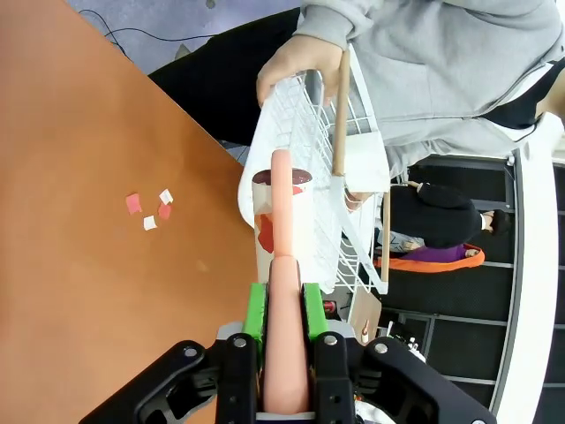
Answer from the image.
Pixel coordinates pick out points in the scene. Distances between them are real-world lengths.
how far apart point (9, 202) and point (515, 290)
4.882 m
Measured from the camera, is point (127, 376) farther than point (502, 286)? Write 1 for yes and 0 for no.
0
Tell me how far it is between point (276, 400) and point (502, 286).
4.757 m
point (9, 202) vs point (515, 290), which is further away
Point (515, 290)
Do you think point (142, 109) or point (276, 400) is closer to the camera?
Point (276, 400)
From this vantage point, how far off is point (60, 32)?
0.273 m
Now find how far point (127, 376) is from point (60, 32).
0.486 m
